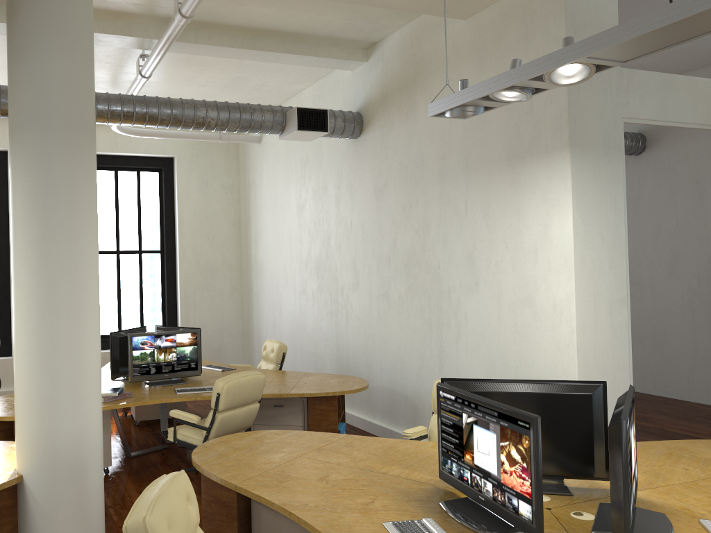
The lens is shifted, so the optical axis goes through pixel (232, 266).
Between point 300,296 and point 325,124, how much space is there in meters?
2.90

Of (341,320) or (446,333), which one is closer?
(446,333)

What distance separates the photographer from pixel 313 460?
3748 mm

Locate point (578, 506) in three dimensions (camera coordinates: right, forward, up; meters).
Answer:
(1.64, 2.93, -1.14)

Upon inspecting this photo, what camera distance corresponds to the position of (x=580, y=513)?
286cm

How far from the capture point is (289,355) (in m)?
9.26

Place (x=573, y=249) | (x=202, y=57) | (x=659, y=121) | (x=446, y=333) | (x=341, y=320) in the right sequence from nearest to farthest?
(x=573, y=249), (x=659, y=121), (x=446, y=333), (x=202, y=57), (x=341, y=320)

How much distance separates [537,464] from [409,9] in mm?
4183

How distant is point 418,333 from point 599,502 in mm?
3413

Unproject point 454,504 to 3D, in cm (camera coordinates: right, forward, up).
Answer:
(106, 295, -114)

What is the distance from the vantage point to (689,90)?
5040 mm

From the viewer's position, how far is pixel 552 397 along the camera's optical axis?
3.17m

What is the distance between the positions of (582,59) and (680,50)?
19.6 feet

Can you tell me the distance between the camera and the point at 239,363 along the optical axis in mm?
11028

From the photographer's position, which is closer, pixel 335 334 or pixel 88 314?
pixel 88 314

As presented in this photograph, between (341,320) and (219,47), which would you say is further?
(341,320)

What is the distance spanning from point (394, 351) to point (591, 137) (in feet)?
9.71

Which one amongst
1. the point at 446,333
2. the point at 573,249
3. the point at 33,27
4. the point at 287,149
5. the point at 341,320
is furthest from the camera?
the point at 287,149

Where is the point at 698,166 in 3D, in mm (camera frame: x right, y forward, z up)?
(6180, 8159, 1320)

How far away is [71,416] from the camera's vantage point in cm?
359

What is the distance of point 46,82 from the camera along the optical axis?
11.7 ft

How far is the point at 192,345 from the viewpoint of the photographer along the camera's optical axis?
21.8 ft

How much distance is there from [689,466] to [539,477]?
5.66 feet
